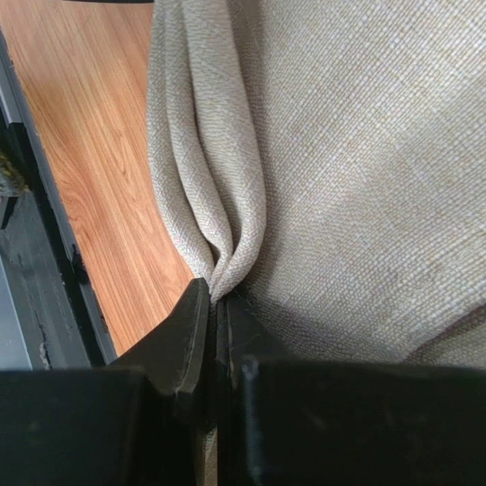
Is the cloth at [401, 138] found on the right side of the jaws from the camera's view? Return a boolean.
true
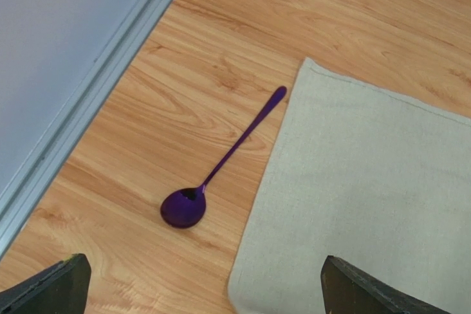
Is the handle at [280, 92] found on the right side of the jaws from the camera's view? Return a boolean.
true
